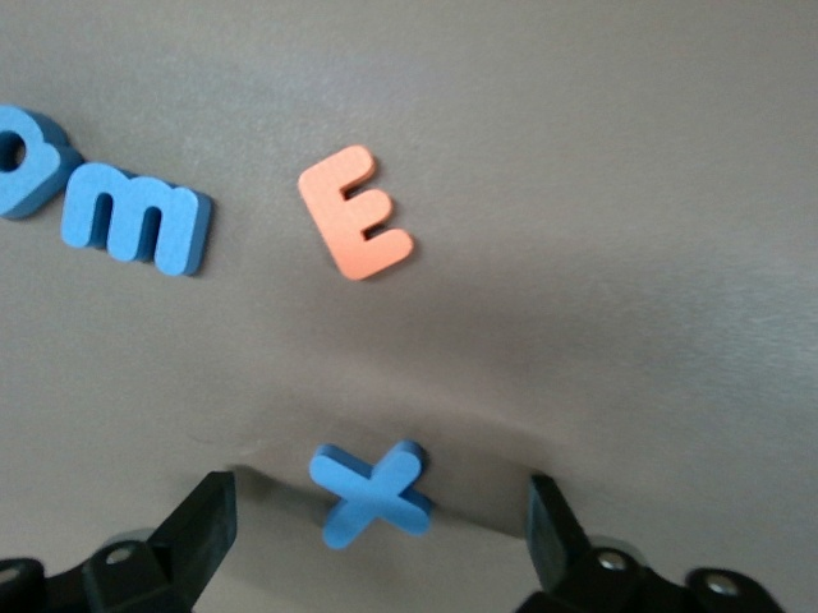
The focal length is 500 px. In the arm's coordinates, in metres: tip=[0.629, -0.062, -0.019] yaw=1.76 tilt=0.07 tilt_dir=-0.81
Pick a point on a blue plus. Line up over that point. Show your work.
Blue plus: at (376, 492)
Spot straight below the gripper: (381, 499)
Error right in the image ≈ 0.003 m
Error up in the image ≈ 0.014 m
Image right, in the arm's axes = (cos(yaw), sin(yaw)) = (cos(1.76), sin(1.76)) = (-0.188, 0.982)
Image up, in the arm's axes = (-sin(yaw), cos(yaw)) = (-0.982, -0.188)
Move = error right × image right + error up × image up = 0.003 × (-0.188, 0.982) + 0.014 × (-0.982, -0.188) = (-0.014, 0.000) m
Target = tip + move = (0.629, -0.062) + (-0.014, 0.000) = (0.615, -0.062) m
Distance to move = √((-0.014)² + 0.000²) = 0.014 m
Lined up before moving (within 0.02 m)? 0.014 < 0.02, so yes
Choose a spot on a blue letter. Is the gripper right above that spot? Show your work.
Blue letter: at (143, 217)
Spot straight below the gripper: (381, 499)
Error right in the image ≈ -0.059 m
Error up in the image ≈ 0.092 m
Image right, in the arm's axes = (cos(yaw), sin(yaw)) = (cos(1.76), sin(1.76)) = (-0.188, 0.982)
Image up, in the arm's axes = (-sin(yaw), cos(yaw)) = (-0.982, -0.188)
Move = error right × image right + error up × image up = -0.059 × (-0.188, 0.982) + 0.092 × (-0.982, -0.188) = (-0.079, -0.075) m
Target = tip + move = (0.629, -0.062) + (-0.079, -0.075) = (0.550, -0.137) m
Distance to move = √((-0.079)² + (-0.075)²) = 0.109 m
Lined up (within 0.02 m)? 0.109 ≥ 0.02, so no
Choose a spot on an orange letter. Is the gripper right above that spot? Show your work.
Orange letter: at (341, 220)
Spot straight below the gripper: (381, 499)
Error right in the image ≈ -0.004 m
Error up in the image ≈ 0.089 m
Image right, in the arm's axes = (cos(yaw), sin(yaw)) = (cos(1.76), sin(1.76)) = (-0.188, 0.982)
Image up, in the arm's axes = (-sin(yaw), cos(yaw)) = (-0.982, -0.188)
Move = error right × image right + error up × image up = -0.004 × (-0.188, 0.982) + 0.089 × (-0.982, -0.188) = (-0.087, -0.021) m
Target = tip + move = (0.629, -0.062) + (-0.087, -0.021) = (0.542, -0.083) m
Distance to move = √((-0.087)² + (-0.021)²) = 0.089 m
Lined up (within 0.02 m)? 0.089 ≥ 0.02, so no
